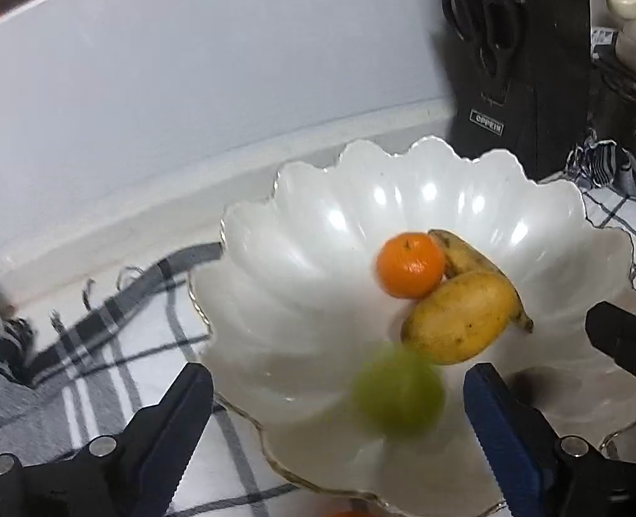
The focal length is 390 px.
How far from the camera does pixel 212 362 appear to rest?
18.1cm

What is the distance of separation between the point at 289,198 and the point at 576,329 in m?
0.23

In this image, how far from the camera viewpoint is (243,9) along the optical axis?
0.26m

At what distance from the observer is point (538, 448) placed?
63 millimetres

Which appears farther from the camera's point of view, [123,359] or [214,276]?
[123,359]

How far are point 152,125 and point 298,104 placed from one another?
13.4cm

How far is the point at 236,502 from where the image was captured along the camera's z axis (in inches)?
7.32

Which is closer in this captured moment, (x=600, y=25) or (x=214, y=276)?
(x=214, y=276)

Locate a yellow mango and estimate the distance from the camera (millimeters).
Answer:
(456, 316), 208 millimeters

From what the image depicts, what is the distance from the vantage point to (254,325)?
239 millimetres

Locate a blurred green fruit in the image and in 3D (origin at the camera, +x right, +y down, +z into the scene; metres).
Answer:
[398, 397], at (0.040, 0.070, 0.186)

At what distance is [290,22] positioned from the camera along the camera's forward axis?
286mm

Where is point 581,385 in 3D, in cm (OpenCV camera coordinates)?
(16.0, 7.7, 18.9)

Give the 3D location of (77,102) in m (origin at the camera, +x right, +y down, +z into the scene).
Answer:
(-0.193, -0.124, 0.250)

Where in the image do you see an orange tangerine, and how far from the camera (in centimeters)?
[411,265], 25.0 centimeters

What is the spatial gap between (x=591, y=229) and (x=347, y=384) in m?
0.21

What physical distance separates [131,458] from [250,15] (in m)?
0.31

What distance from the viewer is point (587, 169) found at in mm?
358

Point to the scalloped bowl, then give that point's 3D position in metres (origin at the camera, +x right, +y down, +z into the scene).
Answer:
(318, 245), at (0.000, -0.010, 0.298)

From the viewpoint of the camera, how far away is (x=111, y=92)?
260mm

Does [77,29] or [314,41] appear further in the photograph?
[314,41]
